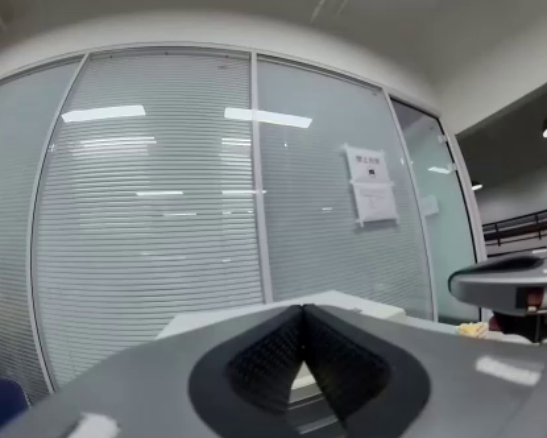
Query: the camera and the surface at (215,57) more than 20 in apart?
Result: Yes.
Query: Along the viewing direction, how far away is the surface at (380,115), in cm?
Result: About 121.6 cm.
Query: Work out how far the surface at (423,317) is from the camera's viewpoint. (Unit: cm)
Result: About 99.5 cm.
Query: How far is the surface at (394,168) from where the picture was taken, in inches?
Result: About 44.9 in.
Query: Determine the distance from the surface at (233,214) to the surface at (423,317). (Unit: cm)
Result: About 130.2 cm.
